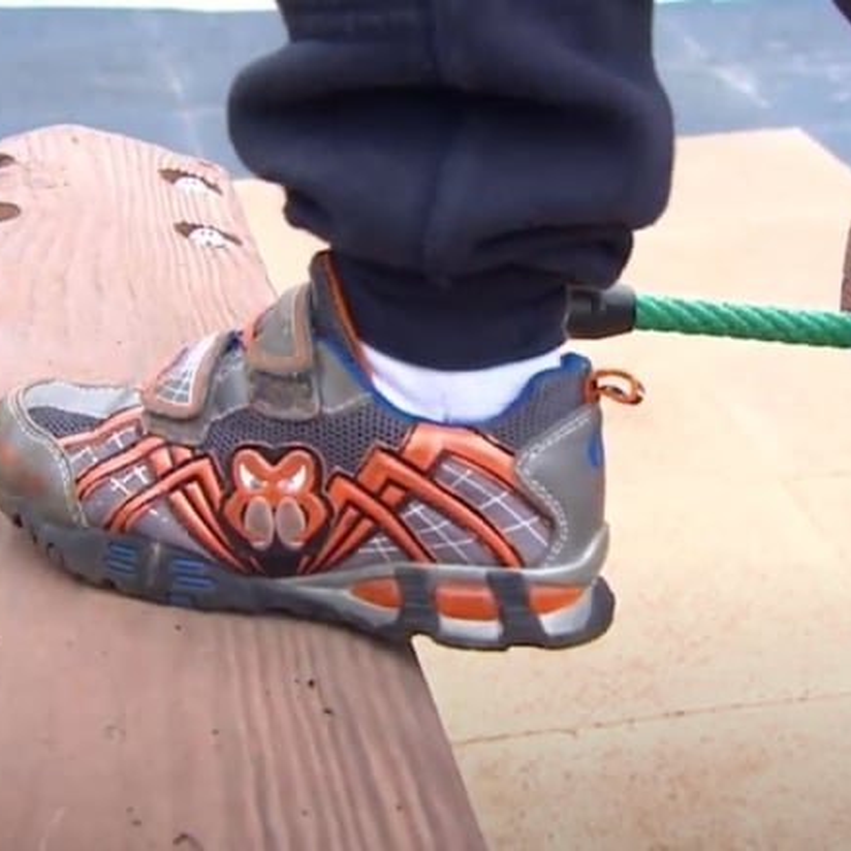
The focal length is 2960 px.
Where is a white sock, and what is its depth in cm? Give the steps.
Pixel: (454, 386)
Edges: (375, 388), (561, 361)
Span in the image = √((561 − 375)² + (388 − 361)²) = 188 px
True span ≈ 5.6 cm
Distance = focal length × true span / span in the image = 2960 × 5.6 / 188 = 88.2 cm
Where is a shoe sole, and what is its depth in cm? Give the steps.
Pixel: (330, 590)
Edges: (10, 514), (609, 625)
Span in the image = √((609 − 10)² + (625 − 514)²) = 609 px
True span ≈ 18.3 cm
Distance = focal length × true span / span in the image = 2960 × 18.3 / 609 = 88.9 cm
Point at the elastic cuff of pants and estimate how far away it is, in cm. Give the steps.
Pixel: (454, 315)
Edges: (347, 305), (563, 326)
Span in the image = √((563 − 347)² + (326 − 305)²) = 217 px
True span ≈ 6.4 cm
Distance = focal length × true span / span in the image = 2960 × 6.4 / 217 = 87.3 cm
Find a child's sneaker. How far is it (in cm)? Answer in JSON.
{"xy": [320, 487], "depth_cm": 88.6}
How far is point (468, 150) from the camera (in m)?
0.83
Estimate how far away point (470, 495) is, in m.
0.88
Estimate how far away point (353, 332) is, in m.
0.89
